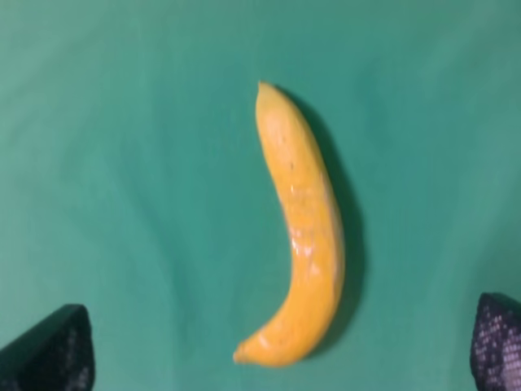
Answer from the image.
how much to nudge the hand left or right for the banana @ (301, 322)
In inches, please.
0.9 inches right or so.
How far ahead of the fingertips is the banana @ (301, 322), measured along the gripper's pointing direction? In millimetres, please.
That'd be 153 millimetres.
